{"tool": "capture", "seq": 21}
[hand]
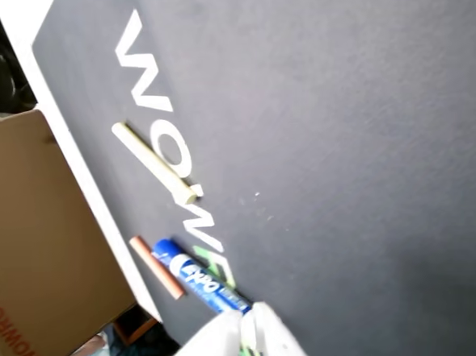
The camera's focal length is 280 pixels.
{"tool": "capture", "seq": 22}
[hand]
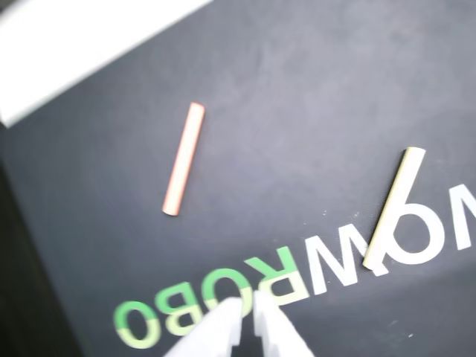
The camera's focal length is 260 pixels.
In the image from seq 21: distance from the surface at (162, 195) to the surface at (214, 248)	2.3 inches.
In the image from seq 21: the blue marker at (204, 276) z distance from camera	7.9 inches.
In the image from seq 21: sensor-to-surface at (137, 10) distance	5.5 inches.
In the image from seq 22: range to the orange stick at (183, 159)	7.2 inches.
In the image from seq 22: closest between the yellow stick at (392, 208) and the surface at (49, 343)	The yellow stick at (392, 208).
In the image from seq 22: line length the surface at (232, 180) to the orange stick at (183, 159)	1.5 inches.
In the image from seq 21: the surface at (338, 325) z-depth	5.3 inches.
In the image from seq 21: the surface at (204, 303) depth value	9.9 inches.
